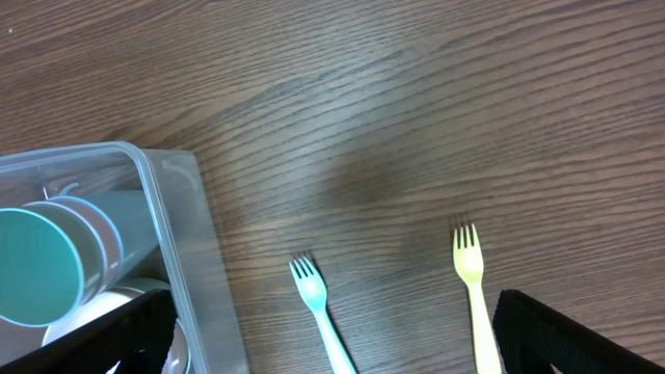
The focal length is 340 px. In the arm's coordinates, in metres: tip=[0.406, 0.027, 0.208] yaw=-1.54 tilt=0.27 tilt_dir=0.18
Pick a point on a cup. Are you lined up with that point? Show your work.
Cup: pixel (45, 279)
Going straight down, the gripper lands at: (340, 187)
Gap right in the picture ≈ -0.186 m
Gap up in the picture ≈ -0.044 m
Picture right, in the arm's axes = (cos(yaw), sin(yaw)) = (cos(-1.54), sin(-1.54)) = (0.031, -1.000)
Picture up, in the arm's axes = (-sin(yaw), cos(yaw)) = (1.000, 0.031)
Move = gap right × picture right + gap up × picture up = -0.186 × (0.031, -1.000) + (-0.044) × (1.000, 0.031) = (-0.050, 0.185) m
New position = tip + move = (0.406, 0.027) + (-0.050, 0.185) = (0.356, 0.212) m
Length of the move = √((-0.050)² + 0.185²) = 0.192 m
Lined up (within 0.02 m)? 0.192 ≥ 0.02, so no
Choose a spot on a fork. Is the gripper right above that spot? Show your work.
Fork: pixel (313, 290)
Going straight down, the gripper lands at: (340, 187)
Gap right in the picture ≈ -0.025 m
Gap up in the picture ≈ -0.096 m
Picture right, in the arm's axes = (cos(yaw), sin(yaw)) = (cos(-1.54), sin(-1.54)) = (0.031, -1.000)
Picture up, in the arm's axes = (-sin(yaw), cos(yaw)) = (1.000, 0.031)
Move = gap right × picture right + gap up × picture up = -0.025 × (0.031, -1.000) + (-0.096) × (1.000, 0.031) = (-0.097, 0.022) m
New position = tip + move = (0.406, 0.027) + (-0.097, 0.022) = (0.309, 0.049) m
Length of the move = √((-0.097)² + 0.022²) = 0.099 m
Lined up (within 0.02 m)? 0.099 ≥ 0.02, so no
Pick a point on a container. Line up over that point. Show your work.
Container: pixel (177, 198)
Going straight down, the gripper lands at: (340, 187)
Gap right in the picture ≈ -0.123 m
Gap up in the picture ≈ -0.001 m
Picture right, in the arm's axes = (cos(yaw), sin(yaw)) = (cos(-1.54), sin(-1.54)) = (0.031, -1.000)
Picture up, in the arm's axes = (-sin(yaw), cos(yaw)) = (1.000, 0.031)
Move = gap right × picture right + gap up × picture up = -0.123 × (0.031, -1.000) + (-0.001) × (1.000, 0.031) = (-0.005, 0.123) m
New position = tip + move = (0.406, 0.027) + (-0.005, 0.123) = (0.401, 0.150) m
Length of the move = √((-0.005)² + 0.123²) = 0.123 m
Lined up before the move (within 0.02 m)? 0.123 ≥ 0.02, so no
